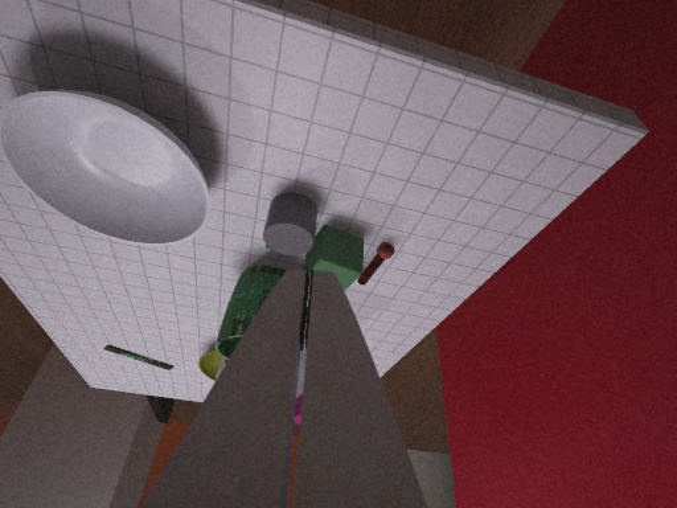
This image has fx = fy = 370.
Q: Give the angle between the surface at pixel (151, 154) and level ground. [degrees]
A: 0
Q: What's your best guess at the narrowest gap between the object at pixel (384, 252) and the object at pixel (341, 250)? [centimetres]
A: 1.5
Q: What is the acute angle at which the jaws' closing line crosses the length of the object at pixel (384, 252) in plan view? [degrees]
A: 71
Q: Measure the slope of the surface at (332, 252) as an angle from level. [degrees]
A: 90
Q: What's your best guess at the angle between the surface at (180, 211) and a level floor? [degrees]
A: 46
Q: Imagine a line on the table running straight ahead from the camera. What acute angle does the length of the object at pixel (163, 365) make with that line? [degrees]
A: 47
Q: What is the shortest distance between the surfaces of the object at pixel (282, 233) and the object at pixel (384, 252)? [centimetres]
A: 6.5
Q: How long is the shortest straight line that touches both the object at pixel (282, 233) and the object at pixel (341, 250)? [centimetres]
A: 1.0
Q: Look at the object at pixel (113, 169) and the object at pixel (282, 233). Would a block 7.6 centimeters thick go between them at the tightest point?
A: no
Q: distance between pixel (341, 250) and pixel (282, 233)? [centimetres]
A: 5.9
